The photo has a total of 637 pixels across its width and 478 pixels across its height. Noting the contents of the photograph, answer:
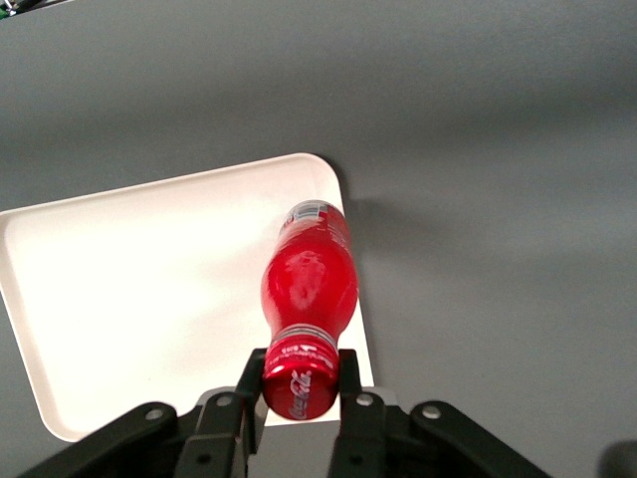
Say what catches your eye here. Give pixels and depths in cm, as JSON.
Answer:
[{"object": "cream tray", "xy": [130, 289], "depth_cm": 39.2}, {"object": "coke bottle", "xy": [310, 284], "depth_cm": 16.5}]

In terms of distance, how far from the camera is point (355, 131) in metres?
0.343

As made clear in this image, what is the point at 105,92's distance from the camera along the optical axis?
36.1cm

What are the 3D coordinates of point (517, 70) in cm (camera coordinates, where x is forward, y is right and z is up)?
(32.1, 16.4, 14.3)

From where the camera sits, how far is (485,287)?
13.96 inches

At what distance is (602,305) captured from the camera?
0.346 metres

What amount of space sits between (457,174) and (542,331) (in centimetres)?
16.8

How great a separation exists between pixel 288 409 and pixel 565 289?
1.053 feet

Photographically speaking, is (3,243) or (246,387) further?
(3,243)

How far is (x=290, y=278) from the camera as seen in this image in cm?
16.9

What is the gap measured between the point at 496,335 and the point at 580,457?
15.3cm

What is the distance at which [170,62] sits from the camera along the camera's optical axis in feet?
1.147

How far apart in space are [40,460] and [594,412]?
602mm

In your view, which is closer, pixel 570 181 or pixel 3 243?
pixel 570 181

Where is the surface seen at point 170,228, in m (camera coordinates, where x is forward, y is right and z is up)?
(0.376, -0.150, 0.011)

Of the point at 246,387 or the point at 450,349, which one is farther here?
the point at 450,349

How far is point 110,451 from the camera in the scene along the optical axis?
88 millimetres

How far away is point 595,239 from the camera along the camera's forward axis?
337 mm
